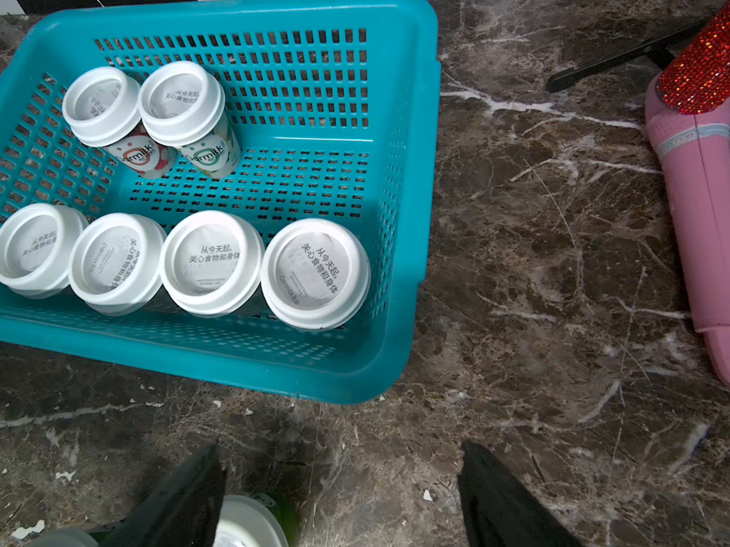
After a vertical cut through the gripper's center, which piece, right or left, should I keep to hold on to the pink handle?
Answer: right
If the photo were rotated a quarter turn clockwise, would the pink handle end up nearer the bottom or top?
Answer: bottom
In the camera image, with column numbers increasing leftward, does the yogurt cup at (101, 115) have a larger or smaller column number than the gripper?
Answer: larger
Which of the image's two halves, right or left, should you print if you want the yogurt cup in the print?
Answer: left
